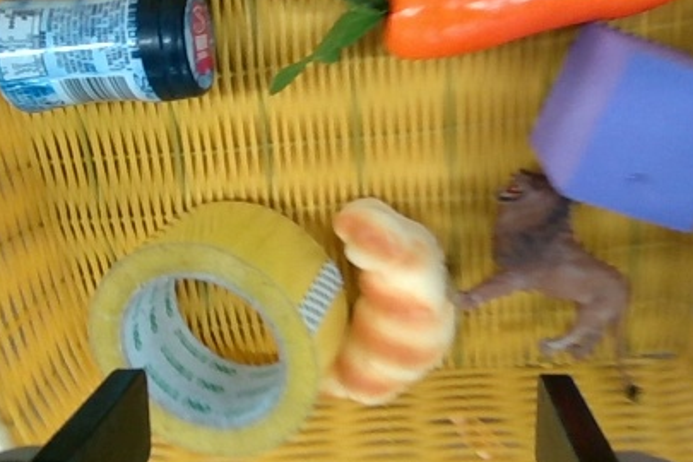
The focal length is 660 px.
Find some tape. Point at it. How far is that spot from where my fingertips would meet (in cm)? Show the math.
Where the fingertips would meet: pixel (349, 389), depth ≈ 16.4 cm
Tape: pixel (219, 406), depth ≈ 32.1 cm
Ahead = object depth − fingertip depth = 32.1 − 16.4 = 15.7 cm
Right of the fingertips ≈ -7.3 cm
Down from the fingertips ≈ 6.6 cm
Straight-line distance = √(ahead² + right² + down²) = √(15.7² + (-7.3)² + 6.6²) = 18.5 cm
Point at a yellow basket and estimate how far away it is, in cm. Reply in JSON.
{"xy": [17, 206], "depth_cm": 32.4}
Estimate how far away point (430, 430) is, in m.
0.348
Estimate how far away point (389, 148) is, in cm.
32.0
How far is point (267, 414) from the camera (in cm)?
30.0
